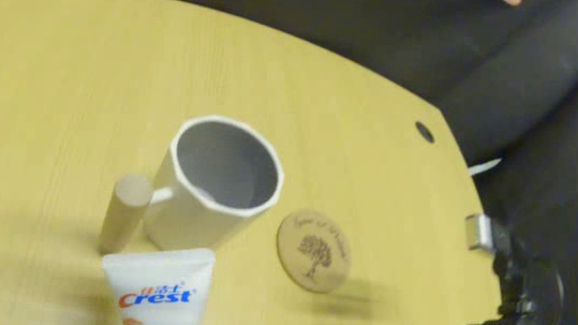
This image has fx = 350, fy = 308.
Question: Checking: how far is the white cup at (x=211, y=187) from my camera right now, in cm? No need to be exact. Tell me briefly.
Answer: The depth of the white cup at (x=211, y=187) is 32cm.

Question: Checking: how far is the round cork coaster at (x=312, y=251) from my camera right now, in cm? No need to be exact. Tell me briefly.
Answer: The depth of the round cork coaster at (x=312, y=251) is 36cm.

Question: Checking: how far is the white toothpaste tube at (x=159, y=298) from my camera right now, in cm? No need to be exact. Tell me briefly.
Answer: The depth of the white toothpaste tube at (x=159, y=298) is 12cm.

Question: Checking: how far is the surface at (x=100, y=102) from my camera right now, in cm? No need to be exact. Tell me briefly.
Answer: The depth of the surface at (x=100, y=102) is 35cm.

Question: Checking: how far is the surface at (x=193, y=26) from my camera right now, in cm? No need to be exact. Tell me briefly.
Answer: The depth of the surface at (x=193, y=26) is 56cm.

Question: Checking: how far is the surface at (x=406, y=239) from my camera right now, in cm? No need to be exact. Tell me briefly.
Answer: The depth of the surface at (x=406, y=239) is 48cm.

